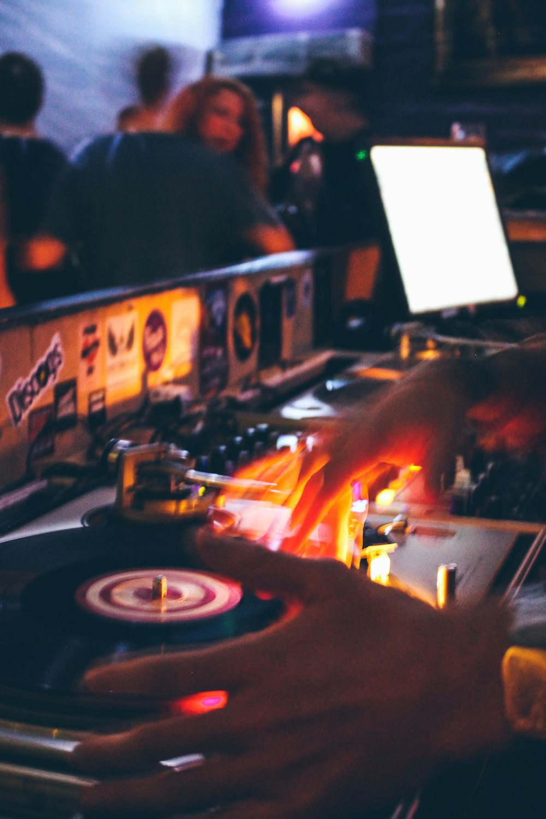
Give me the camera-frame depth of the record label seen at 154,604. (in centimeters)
82.1 cm
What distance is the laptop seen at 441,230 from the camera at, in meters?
1.545 m
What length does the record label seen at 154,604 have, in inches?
4.0 in
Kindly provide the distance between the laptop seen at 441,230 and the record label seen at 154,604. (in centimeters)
83.6 cm
